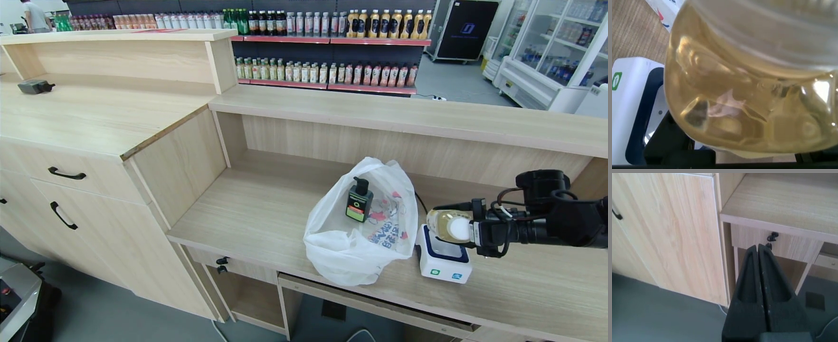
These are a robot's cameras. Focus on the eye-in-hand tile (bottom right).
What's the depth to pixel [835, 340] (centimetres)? Maybe 90.7 cm.
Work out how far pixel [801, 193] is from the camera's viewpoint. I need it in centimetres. 58.8 cm, roughly.
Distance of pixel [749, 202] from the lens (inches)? Pixel [749, 202] sits about 22.1 in away.
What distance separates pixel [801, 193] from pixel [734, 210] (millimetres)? Looks like 257 mm.
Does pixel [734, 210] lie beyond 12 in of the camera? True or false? true
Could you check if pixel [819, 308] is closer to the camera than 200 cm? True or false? true
